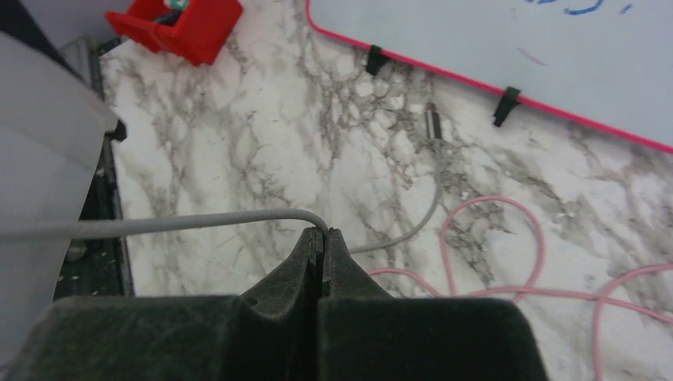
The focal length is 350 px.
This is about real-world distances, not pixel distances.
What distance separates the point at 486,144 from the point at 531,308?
0.162 metres

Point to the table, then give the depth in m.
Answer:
(239,143), 0.440 m

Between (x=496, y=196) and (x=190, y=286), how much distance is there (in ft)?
1.153

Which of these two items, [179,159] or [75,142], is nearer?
[75,142]

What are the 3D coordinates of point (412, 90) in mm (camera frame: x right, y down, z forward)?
(85, -117, 395)

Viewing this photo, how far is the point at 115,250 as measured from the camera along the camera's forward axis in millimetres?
446

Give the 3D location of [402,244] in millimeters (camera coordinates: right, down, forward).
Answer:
(66, 53, 350)

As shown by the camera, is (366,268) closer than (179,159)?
Yes

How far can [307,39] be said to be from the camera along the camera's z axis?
0.456 metres

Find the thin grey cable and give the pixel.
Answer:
(158, 225)

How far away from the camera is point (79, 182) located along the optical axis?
0.094 meters

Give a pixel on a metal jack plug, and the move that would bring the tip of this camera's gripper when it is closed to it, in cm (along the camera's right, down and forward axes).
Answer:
(432, 123), offset (10.6, -9.2, 21.5)

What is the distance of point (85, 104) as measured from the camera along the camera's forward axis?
0.348 ft

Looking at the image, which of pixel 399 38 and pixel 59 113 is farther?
pixel 399 38

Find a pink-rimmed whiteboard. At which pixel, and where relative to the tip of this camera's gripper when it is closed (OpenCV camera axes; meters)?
[491, 40], offset (0.150, -0.163, 0.173)

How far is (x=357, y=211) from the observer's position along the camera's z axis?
14.68 inches

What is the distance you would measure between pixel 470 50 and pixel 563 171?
148 mm

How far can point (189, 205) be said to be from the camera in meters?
0.434

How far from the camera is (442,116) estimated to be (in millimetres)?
377

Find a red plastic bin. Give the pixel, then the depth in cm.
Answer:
(178,28), 41.6 cm

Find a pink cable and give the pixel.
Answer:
(541,243)

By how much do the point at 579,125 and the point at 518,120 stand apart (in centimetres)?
5.5

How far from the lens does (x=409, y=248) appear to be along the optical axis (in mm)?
347
